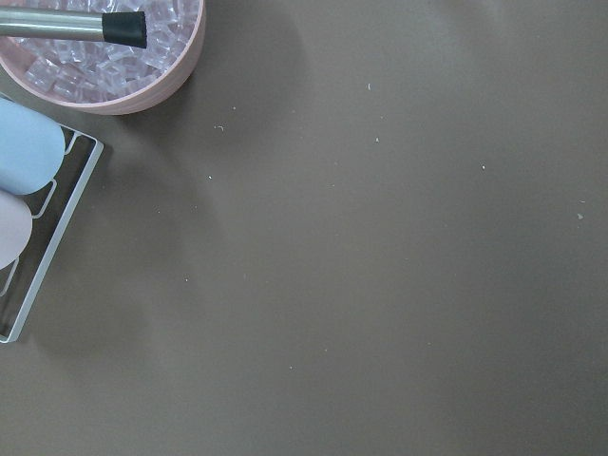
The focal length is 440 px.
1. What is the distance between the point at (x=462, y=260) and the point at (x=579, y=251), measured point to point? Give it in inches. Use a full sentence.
The estimated distance from the point at (x=579, y=251) to the point at (x=462, y=260) is 4.7 inches.
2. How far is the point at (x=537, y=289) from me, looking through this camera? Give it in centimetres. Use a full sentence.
The depth of the point at (x=537, y=289) is 44.4 centimetres.
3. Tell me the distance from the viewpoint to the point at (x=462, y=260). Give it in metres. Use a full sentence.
The depth of the point at (x=462, y=260) is 0.450 metres.
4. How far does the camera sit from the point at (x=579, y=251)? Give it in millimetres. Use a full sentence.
The distance between the lens and the point at (x=579, y=251) is 447 millimetres.
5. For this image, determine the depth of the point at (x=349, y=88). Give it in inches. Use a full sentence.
From the lens, the point at (x=349, y=88) is about 18.6 inches away.
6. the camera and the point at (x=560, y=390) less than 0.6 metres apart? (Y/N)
Y
